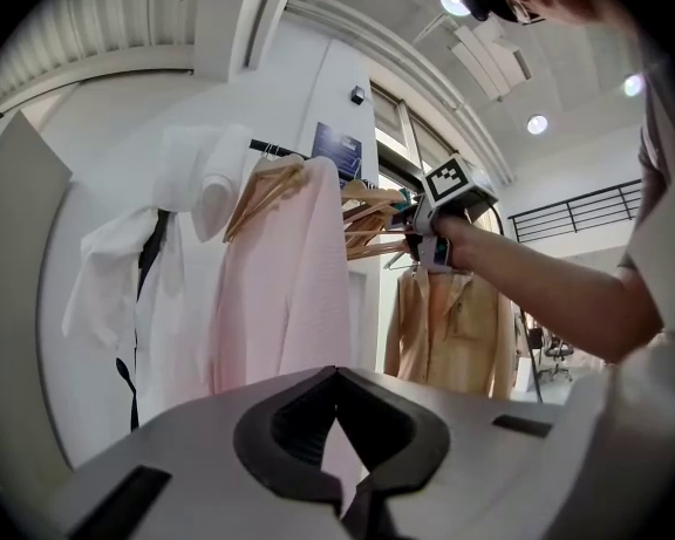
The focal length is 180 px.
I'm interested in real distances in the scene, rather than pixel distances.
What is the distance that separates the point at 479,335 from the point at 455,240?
492mm

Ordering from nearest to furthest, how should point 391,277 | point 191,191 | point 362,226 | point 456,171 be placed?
point 456,171
point 191,191
point 362,226
point 391,277

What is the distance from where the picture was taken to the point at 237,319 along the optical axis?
1.044 feet

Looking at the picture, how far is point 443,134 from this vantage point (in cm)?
259.4

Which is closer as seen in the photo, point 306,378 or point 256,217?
point 306,378

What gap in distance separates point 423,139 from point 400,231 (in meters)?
3.220

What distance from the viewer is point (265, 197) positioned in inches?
10.67

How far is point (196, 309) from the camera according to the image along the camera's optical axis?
18.88 inches

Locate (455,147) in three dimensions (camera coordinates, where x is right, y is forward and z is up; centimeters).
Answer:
(230.3, 274.4, 244.5)

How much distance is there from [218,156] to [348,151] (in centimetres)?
86.3

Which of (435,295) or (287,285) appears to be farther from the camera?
(435,295)

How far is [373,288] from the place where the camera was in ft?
2.772

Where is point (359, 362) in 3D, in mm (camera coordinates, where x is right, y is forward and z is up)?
(102, 757, -430)

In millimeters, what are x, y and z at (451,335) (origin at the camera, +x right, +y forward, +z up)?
(410, 546, -230)

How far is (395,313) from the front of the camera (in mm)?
793

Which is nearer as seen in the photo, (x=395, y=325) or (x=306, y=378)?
(x=306, y=378)

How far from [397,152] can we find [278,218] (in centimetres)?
184.9

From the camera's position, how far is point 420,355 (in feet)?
1.971

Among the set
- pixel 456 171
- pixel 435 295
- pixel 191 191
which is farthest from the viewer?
pixel 435 295

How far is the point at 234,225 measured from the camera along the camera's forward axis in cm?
40.5

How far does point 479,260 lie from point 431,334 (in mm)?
492

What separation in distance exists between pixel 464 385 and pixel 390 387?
25.19 inches

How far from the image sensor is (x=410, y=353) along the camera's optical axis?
68.1 centimetres
